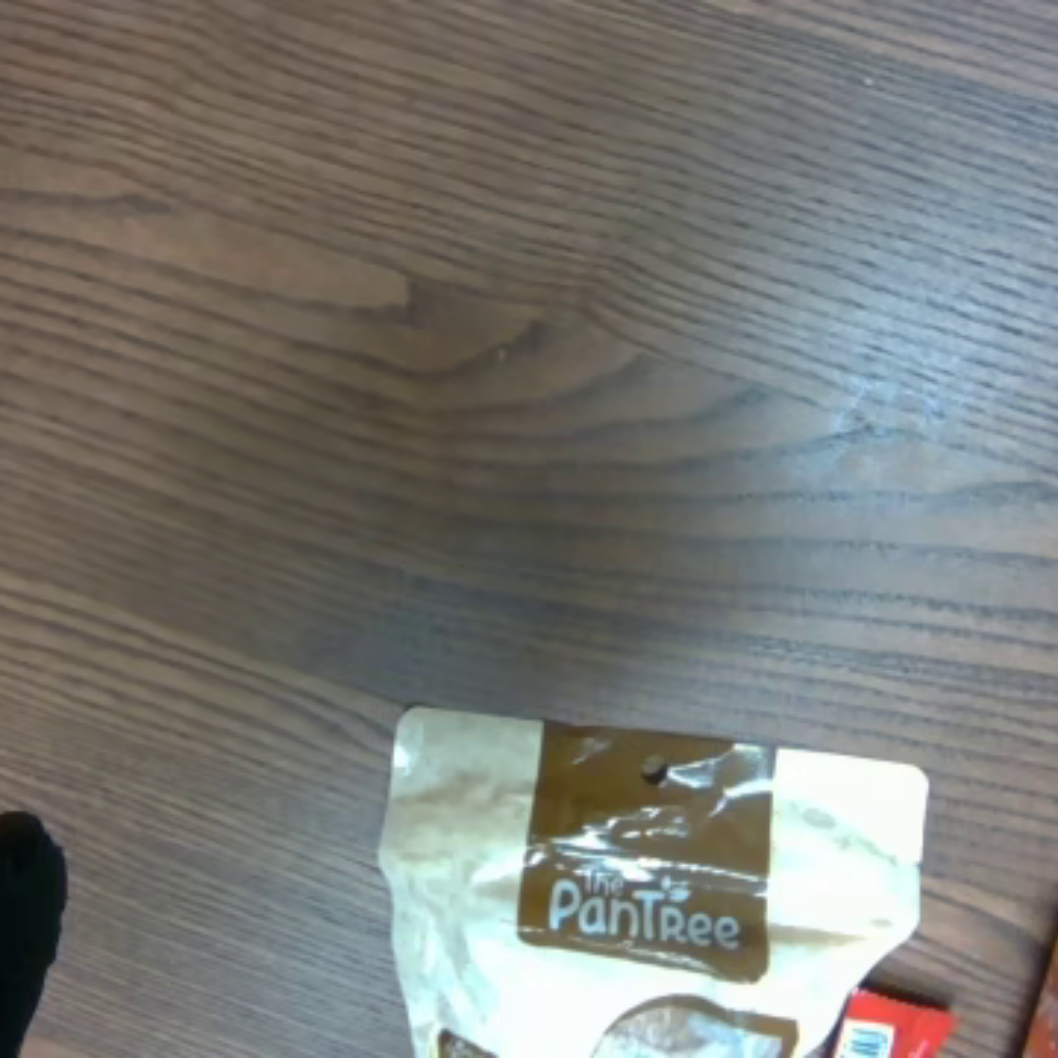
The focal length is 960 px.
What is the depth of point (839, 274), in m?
0.256
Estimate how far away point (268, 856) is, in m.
0.305
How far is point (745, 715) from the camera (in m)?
0.281
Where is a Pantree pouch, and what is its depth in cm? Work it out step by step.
Pixel: (653, 883)
Endpoints: (389, 879), (909, 933)
Apparent size = √((909 - 389)² + (933 - 879)²) = 523 px
Real size ≈ 15.3 cm
Distance from the camera = focal length × real size / apparent size = 960 × 15.3 / 523 = 28.1 cm
